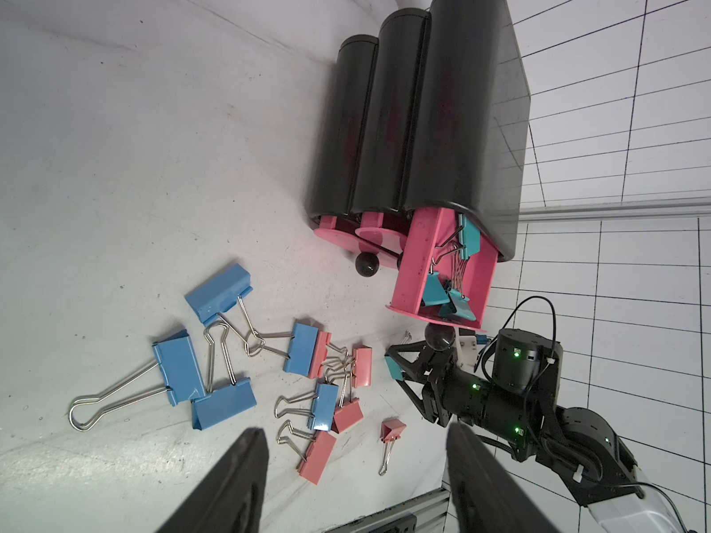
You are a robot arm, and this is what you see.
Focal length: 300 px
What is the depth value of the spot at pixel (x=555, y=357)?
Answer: 12.5in
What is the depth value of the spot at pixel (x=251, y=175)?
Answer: 11.2in
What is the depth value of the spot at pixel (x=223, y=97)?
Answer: 10.2in
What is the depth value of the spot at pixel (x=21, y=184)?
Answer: 6.6in
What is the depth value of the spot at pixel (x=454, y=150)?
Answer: 9.6in
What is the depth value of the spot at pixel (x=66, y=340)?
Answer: 7.3in
